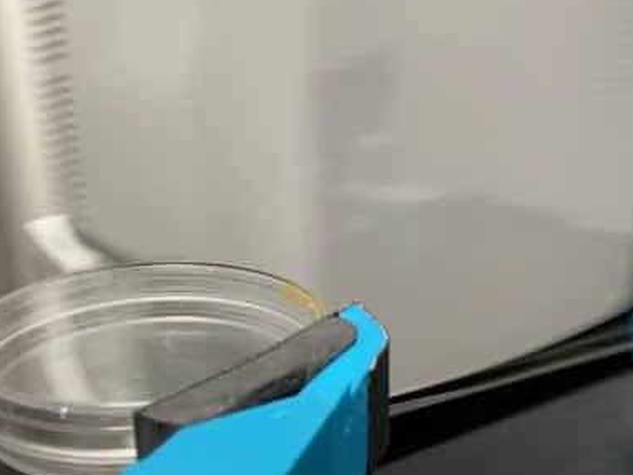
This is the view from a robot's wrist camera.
which farther the surface at (540,341) or the surface at (389,153): the surface at (540,341)
which farther the surface at (306,5) or the surface at (600,246): the surface at (600,246)
which farther the surface at (421,15) or the surface at (560,279): the surface at (560,279)
the surface at (593,470) z-depth: 295 millimetres
Distance (the surface at (593,470), the surface at (389,153)): 155 millimetres
direct distance the surface at (306,5)–the surface at (421,15): 49 millimetres
distance between the surface at (600,246) and the surface at (540,341): 70 millimetres
